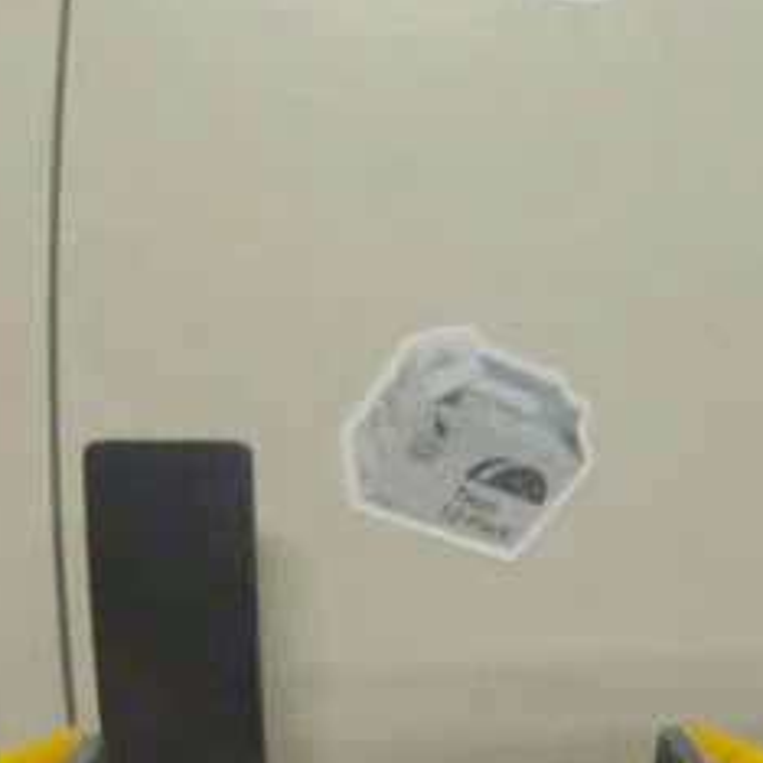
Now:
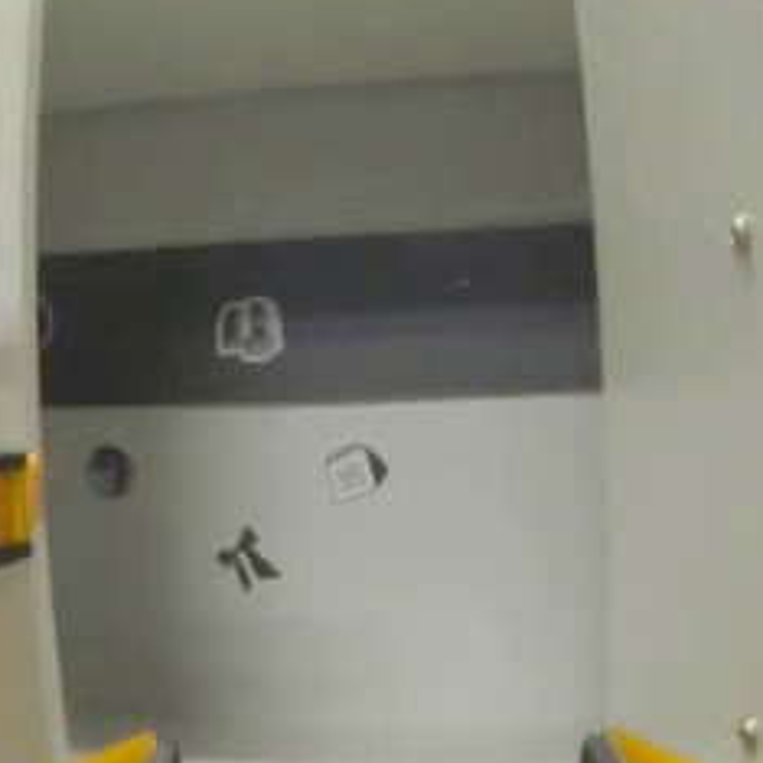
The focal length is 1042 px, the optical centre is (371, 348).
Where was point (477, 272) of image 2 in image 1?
hidden
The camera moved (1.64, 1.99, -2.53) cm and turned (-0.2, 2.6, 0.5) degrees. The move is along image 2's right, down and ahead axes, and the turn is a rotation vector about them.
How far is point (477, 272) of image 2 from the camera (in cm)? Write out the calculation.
Match in image 1: hidden, so can't triangulate
Depth ≈ 26.9 cm
